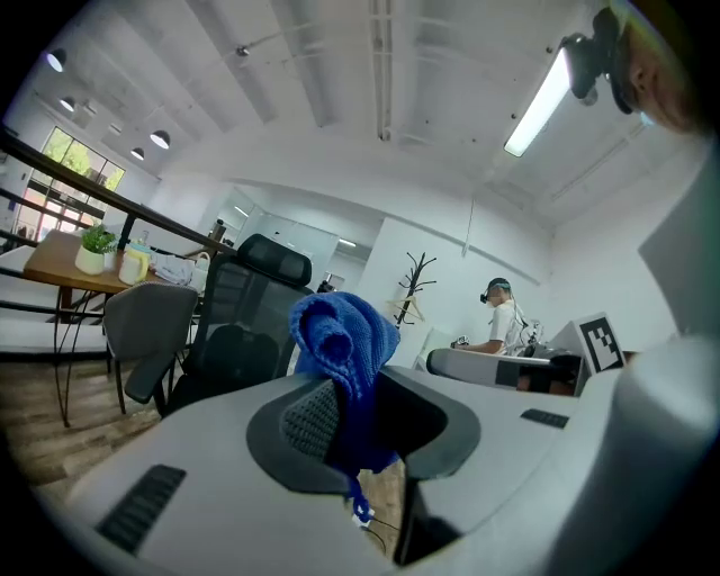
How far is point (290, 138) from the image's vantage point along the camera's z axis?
2327 mm

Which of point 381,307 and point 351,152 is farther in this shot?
point 351,152

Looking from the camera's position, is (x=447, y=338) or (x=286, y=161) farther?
(x=286, y=161)

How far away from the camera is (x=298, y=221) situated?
415.2 cm

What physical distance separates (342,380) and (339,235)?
4149 mm

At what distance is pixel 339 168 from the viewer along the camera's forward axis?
2111mm

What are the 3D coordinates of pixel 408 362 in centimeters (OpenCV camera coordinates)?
(55.6, 84.6, 171.5)

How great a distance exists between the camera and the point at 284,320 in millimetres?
778

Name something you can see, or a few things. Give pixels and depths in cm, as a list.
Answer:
- blue cloth [339,342]: 8.4 cm
- chair [241,311]: 66.0 cm

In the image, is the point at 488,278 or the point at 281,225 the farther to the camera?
the point at 281,225

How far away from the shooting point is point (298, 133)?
2.328 metres

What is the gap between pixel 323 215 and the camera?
403.9 cm

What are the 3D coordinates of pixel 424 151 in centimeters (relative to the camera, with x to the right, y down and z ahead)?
(95.3, -191.0, 196.3)

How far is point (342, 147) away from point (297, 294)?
2.513 meters

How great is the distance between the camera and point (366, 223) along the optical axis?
12.910ft

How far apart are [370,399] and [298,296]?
80.4 cm

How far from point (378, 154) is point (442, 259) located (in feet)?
5.673

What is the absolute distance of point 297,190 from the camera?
7.263 feet
